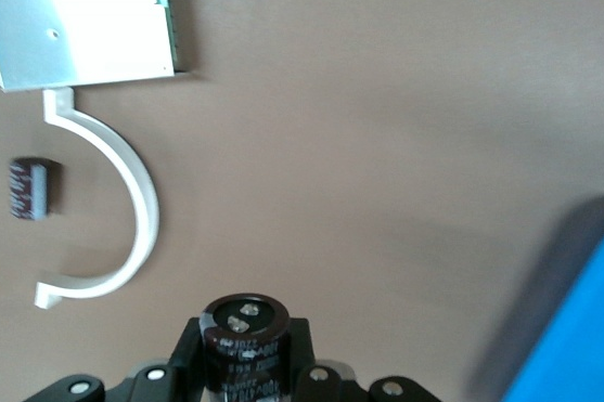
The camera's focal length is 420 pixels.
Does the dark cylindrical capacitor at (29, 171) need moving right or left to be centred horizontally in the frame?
Right.
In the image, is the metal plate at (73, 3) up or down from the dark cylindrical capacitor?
Up.
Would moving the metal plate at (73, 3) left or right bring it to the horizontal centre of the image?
Right.
